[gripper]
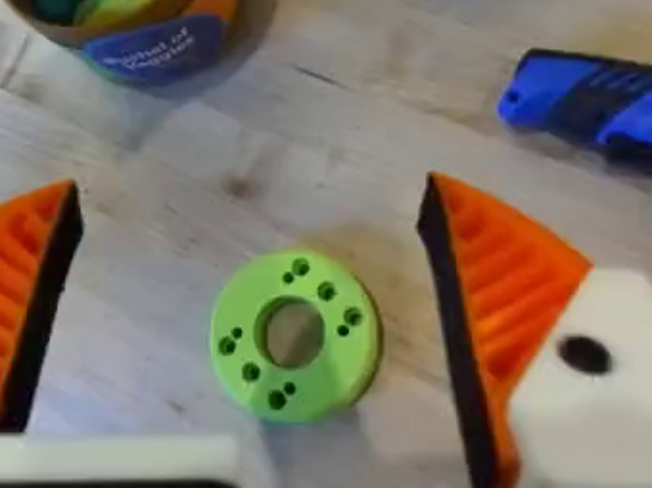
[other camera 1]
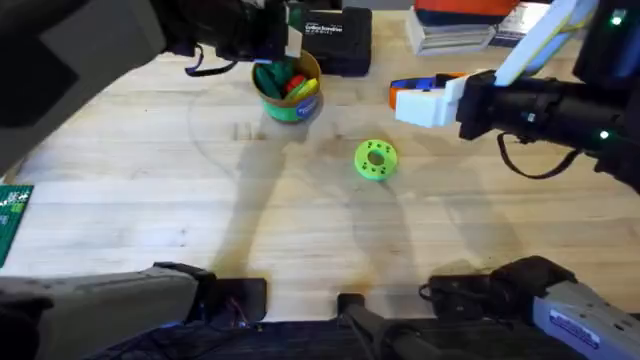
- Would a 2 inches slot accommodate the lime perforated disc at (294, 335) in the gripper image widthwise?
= No
